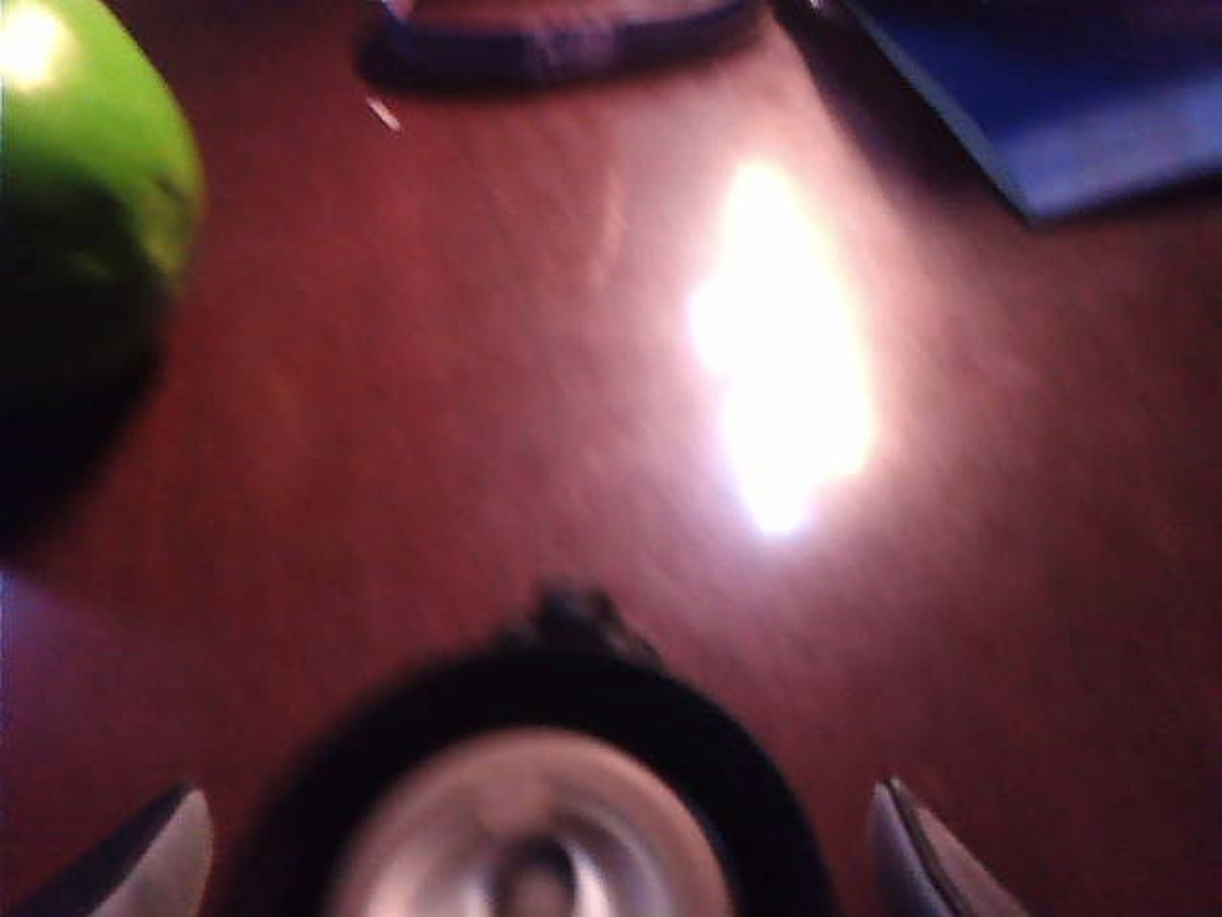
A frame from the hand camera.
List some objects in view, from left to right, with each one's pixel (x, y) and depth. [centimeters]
green fruit: [102, 178]; 13.5 cm
blue booklet: [1068, 107]; 23.0 cm

